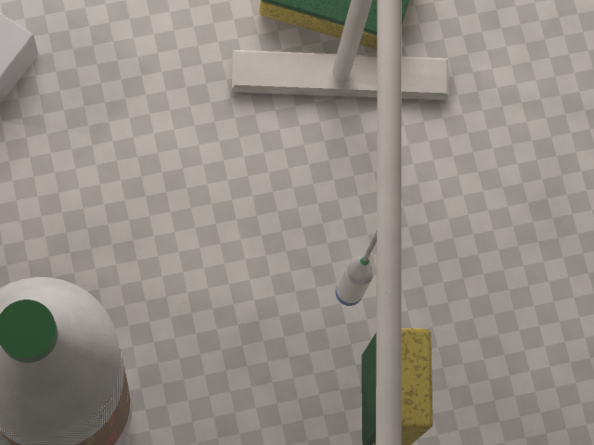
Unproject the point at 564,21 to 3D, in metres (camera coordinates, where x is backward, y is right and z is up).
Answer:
(-1.199, 0.203, 0.153)

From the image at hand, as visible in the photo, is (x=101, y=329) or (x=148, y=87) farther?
(x=148, y=87)

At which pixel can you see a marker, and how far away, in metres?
[355,281], 0.989 metres

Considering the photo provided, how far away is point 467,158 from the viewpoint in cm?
116.6

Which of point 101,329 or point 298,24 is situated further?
point 298,24

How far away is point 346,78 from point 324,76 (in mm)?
17

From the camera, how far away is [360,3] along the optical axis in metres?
1.018

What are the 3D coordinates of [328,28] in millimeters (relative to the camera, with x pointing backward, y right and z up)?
(-1168, 23, 144)

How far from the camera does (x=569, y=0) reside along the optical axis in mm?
1203

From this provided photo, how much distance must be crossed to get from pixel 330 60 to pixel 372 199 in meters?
0.108

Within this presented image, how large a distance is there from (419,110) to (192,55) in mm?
174

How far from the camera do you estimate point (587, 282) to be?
1149mm

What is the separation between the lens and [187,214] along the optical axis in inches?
44.89

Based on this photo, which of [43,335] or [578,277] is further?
[578,277]

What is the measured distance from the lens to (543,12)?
1.199 metres

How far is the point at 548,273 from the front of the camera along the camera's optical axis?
114.8 cm

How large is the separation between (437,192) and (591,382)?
0.176m

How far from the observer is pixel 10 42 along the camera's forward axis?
3.676 feet
